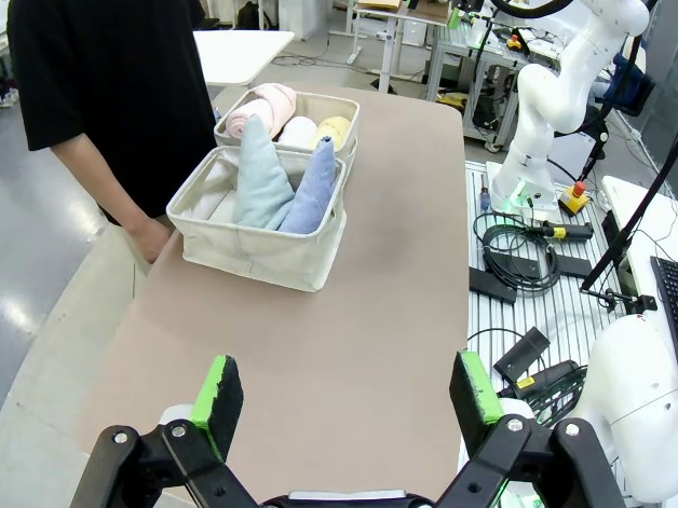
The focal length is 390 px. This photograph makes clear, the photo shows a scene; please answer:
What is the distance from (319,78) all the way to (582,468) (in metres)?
3.591

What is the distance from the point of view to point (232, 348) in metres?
0.604

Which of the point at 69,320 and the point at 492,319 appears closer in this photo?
the point at 492,319

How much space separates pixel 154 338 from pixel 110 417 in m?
0.159

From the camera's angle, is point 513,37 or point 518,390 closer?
point 518,390

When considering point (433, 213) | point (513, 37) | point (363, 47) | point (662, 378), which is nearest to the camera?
point (662, 378)

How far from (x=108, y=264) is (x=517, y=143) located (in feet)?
6.202

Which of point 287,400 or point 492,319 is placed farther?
point 492,319

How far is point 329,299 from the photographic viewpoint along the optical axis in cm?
67.8

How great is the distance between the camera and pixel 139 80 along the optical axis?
63.5 cm

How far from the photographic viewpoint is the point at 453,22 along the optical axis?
2.332 m

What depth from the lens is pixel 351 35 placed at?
4.130 meters

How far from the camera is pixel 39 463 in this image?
43.12 inches

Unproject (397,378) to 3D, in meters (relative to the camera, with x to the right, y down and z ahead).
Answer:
(0.093, 0.196, 0.591)

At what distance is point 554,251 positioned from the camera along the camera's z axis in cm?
94.7

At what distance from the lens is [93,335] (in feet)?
4.971

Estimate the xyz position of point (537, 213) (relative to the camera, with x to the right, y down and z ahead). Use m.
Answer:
(0.584, -0.122, 1.047)

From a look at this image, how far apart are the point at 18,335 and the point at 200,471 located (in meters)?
2.120

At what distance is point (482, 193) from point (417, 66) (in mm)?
3011

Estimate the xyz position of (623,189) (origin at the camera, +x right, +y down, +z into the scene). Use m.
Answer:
(1.000, -0.230, 1.104)

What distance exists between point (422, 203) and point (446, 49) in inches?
68.48

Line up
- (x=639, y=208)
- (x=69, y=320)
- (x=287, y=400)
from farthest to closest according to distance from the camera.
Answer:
1. (x=69, y=320)
2. (x=639, y=208)
3. (x=287, y=400)

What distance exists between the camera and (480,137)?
260.9 cm
